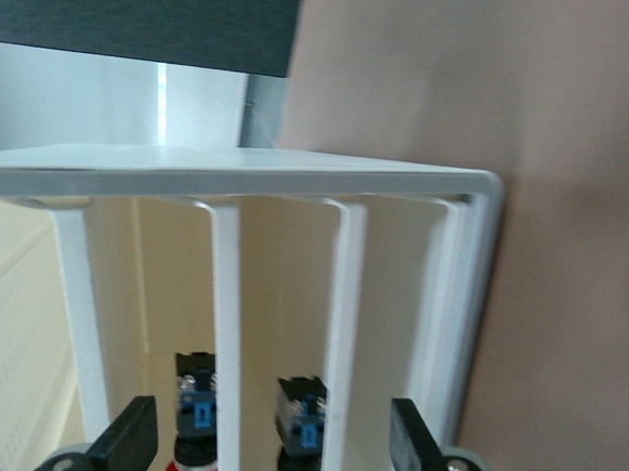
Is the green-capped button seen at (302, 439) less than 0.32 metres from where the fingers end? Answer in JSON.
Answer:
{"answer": true}
